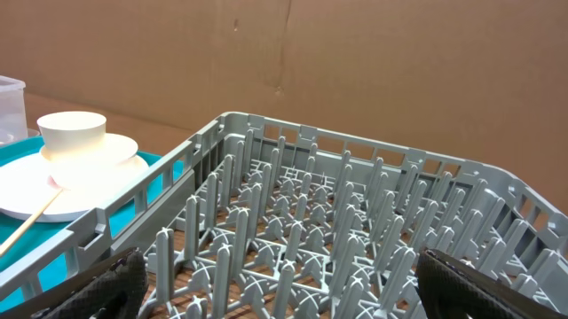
> Suppose you stand behind the camera facing the same way. Which shoulder, right or left, is the teal tray at (42, 230) closer to?
[A] right
[B] left
B
> For a narrow frame that holds only half the photo, right or left, which half should go in so the part of the teal tray at (42, 230) is included?
[A] left
[B] right
A
